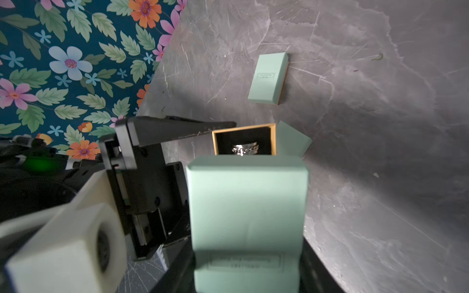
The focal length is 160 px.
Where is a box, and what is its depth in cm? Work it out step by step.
Pixel: (261, 134)
Opposite edges: (213, 141), (275, 139)
Size in pixels = √((275 - 213)² + (141 - 139)²) = 62 px
Real size ≈ 5.3 cm
Depth = focal length · real size / size in pixels = 160 · 5.3 / 62 = 13.7 cm
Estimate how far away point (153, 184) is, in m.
0.145
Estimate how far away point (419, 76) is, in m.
0.197
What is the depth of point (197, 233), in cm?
7.4
